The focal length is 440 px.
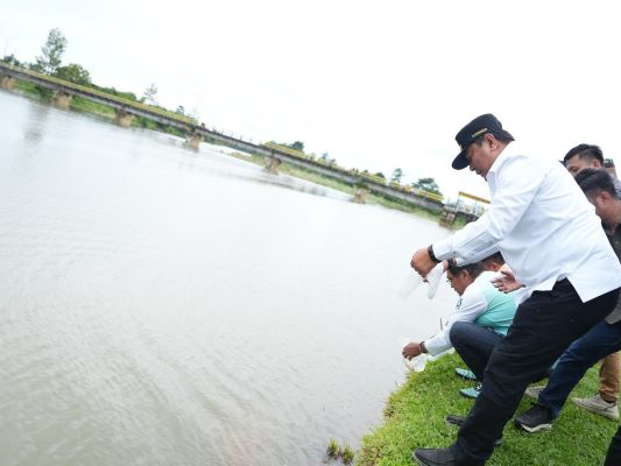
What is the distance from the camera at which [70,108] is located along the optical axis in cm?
5523

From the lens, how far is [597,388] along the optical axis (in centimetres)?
551

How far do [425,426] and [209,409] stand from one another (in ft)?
5.78

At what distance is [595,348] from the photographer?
12.0ft

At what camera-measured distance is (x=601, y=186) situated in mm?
3515

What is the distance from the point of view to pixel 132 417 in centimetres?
327

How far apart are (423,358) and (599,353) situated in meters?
1.59

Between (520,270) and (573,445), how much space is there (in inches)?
82.6

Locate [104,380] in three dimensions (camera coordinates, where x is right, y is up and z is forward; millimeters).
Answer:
(-1676, -1196, 3577)

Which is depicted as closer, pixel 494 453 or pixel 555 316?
pixel 555 316

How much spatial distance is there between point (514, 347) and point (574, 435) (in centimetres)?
214

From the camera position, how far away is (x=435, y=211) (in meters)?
49.8

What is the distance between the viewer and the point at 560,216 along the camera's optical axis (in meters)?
2.51

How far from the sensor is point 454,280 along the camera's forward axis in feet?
13.9

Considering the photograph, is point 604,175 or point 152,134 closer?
point 604,175

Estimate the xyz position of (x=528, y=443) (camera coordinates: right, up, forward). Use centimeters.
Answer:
(173, -167, 356)

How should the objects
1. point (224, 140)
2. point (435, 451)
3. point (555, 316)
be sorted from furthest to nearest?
point (224, 140), point (435, 451), point (555, 316)

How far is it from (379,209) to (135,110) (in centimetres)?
3258

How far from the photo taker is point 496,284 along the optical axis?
3.20 metres

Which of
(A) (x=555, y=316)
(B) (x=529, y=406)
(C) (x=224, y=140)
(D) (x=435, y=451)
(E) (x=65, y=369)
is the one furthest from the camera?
(C) (x=224, y=140)

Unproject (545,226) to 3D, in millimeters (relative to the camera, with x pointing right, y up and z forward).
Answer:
(1334, 37, 2541)

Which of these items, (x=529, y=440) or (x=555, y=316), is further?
(x=529, y=440)

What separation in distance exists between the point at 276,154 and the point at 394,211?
53.1ft
